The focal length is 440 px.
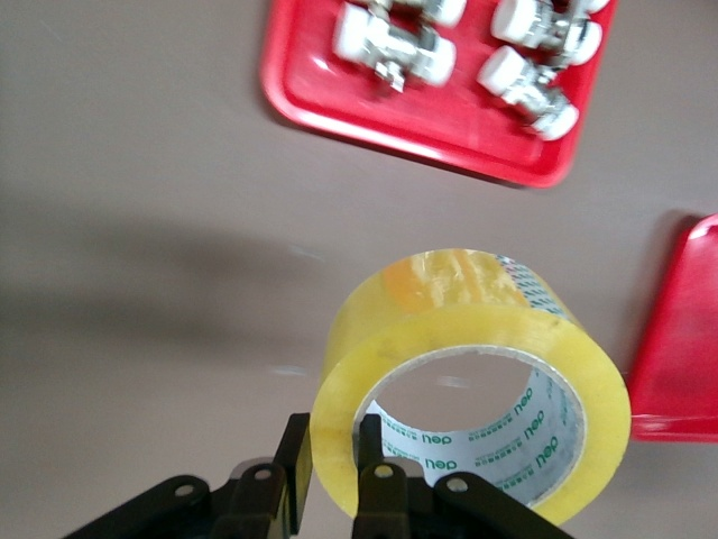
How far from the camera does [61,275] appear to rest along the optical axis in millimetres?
379

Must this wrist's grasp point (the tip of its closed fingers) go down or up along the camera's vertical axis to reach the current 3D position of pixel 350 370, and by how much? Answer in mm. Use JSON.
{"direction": "up", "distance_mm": 33}

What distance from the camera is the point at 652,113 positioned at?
52.9 cm

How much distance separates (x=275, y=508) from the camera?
0.340ft

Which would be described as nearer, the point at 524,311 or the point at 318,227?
the point at 524,311

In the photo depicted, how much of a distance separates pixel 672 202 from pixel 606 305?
16.1 centimetres

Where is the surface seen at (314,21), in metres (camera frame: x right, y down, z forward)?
(-0.043, -0.227, 0.388)

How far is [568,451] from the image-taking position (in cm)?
15.2

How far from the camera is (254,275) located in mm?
431

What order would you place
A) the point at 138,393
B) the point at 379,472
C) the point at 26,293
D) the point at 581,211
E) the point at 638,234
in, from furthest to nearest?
the point at 638,234, the point at 581,211, the point at 138,393, the point at 26,293, the point at 379,472

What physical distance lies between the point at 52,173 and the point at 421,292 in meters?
0.37

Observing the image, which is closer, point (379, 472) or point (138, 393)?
point (379, 472)

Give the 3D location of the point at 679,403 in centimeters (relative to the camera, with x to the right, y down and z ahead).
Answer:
(48.1, 19.6, 65.4)

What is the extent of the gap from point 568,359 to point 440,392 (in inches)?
16.53

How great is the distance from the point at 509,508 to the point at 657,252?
0.62 metres

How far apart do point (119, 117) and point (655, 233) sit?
2.096 ft

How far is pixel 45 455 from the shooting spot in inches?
16.22

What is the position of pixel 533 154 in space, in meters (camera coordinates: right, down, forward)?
(0.194, -0.136, 0.490)

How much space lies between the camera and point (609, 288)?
57.6 cm

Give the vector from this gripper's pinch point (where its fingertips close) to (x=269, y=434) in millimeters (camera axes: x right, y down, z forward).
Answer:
(-92, 114, 314)

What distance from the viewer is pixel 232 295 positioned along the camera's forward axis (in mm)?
429

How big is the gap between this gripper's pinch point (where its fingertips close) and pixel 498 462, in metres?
0.07

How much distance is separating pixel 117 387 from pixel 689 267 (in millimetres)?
716

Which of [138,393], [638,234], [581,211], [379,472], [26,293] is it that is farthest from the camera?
[638,234]

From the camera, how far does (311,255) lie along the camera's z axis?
44.4 centimetres

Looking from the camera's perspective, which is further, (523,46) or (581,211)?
(581,211)

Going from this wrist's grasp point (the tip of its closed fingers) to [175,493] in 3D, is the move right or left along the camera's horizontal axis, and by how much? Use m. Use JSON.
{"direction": "left", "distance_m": 0.036}
